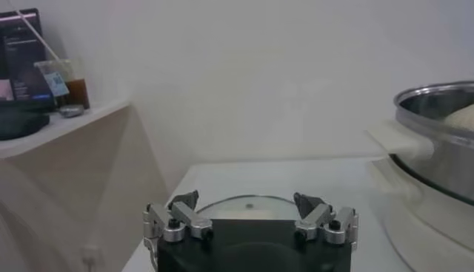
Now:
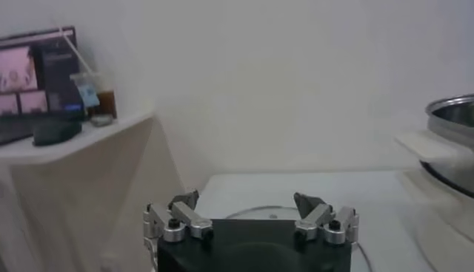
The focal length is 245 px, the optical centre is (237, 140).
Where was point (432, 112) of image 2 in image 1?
[400, 103]
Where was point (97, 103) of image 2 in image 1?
[66, 92]
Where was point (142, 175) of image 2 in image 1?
[120, 165]
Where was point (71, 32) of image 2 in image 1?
[34, 15]
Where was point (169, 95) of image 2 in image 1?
[145, 83]
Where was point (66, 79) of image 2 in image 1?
[30, 67]
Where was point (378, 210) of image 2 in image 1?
[351, 196]
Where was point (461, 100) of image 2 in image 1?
[427, 90]
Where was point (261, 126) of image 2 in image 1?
[240, 114]
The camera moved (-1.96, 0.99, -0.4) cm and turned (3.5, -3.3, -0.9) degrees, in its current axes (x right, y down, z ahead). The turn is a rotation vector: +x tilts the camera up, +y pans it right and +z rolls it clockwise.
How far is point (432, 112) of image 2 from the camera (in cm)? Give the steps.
In image 1: (400, 103)
Lens distortion: small
Without the rotation = (400, 103) rotated by (-3.5, 3.3, 0.9) degrees = (420, 120)
Parallax in x = 420 − 432 = -12 px
Pixels from centre = 420 − 237 = 183 px
Depth = (focal length × move right − pixels from centre × move ahead) ÷ parallax = (245 × (-1.96) − 183 × (-0.4)) ÷ (-12) = (-480.2 − (-73.2)) ÷ (-12) = -407 ÷ (-12) = 33.9 cm
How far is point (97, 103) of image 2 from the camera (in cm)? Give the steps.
In image 1: (66, 92)
Lens distortion: small
Without the rotation = (66, 92) rotated by (-3.5, 3.3, 0.9) degrees = (88, 106)
Parallax in x = 88 − 97 = -9 px, too small to triangulate
Estimated depth ≈ 60.4 cm
